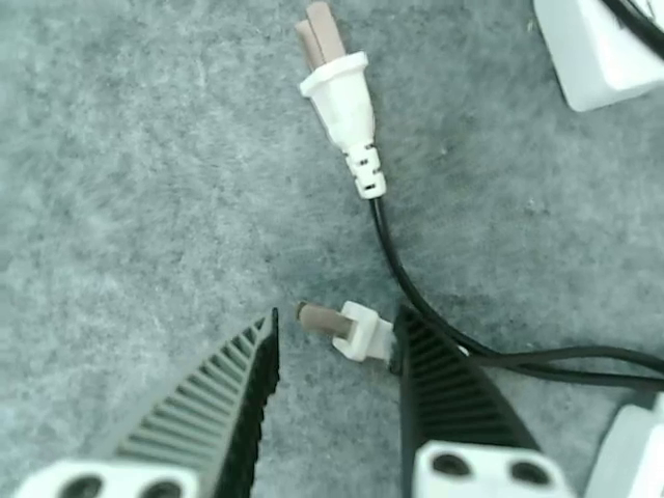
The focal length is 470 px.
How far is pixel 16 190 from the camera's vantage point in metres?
0.119

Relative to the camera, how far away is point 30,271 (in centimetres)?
12.4

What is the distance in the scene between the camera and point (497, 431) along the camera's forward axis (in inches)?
3.27

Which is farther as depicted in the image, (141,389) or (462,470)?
(141,389)

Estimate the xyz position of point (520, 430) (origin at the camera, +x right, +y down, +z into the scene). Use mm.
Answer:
(35, 32, 83)

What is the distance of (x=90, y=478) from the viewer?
0.227 ft

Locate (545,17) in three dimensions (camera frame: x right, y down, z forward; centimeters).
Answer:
(5.9, -6.0, 12.5)

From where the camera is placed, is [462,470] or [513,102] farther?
[513,102]

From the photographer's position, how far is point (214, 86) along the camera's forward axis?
12.0 cm

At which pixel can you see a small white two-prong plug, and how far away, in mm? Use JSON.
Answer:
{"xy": [351, 329], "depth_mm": 124}

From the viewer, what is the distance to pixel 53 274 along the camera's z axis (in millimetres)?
124

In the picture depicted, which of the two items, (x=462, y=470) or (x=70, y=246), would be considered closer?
(x=462, y=470)

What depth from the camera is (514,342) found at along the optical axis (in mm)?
139

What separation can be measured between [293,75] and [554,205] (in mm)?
80

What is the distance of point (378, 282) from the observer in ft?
0.434

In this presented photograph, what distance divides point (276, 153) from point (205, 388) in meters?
0.062

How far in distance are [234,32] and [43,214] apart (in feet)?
0.221

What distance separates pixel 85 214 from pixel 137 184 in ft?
0.051
